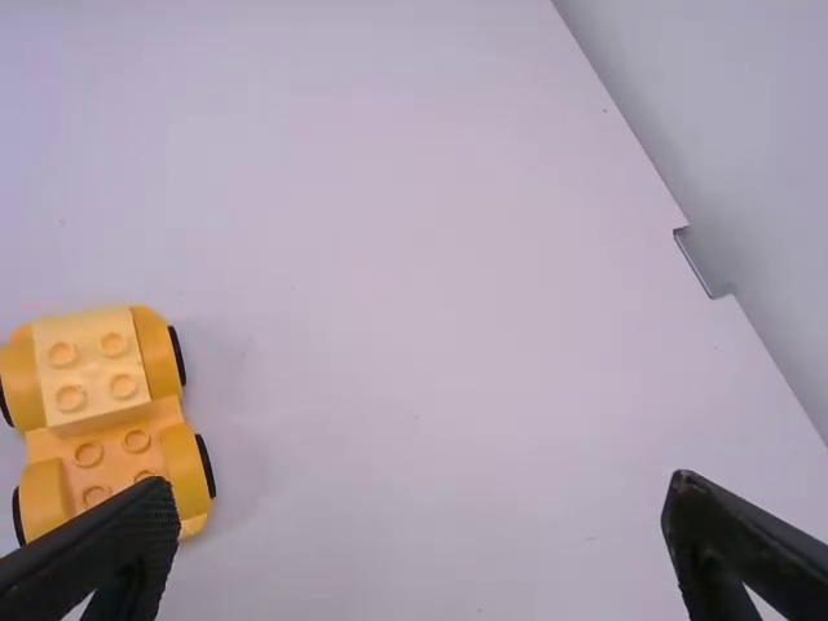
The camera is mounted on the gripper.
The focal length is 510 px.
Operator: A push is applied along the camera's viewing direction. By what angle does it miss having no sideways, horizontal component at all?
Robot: Roughly 34 deg
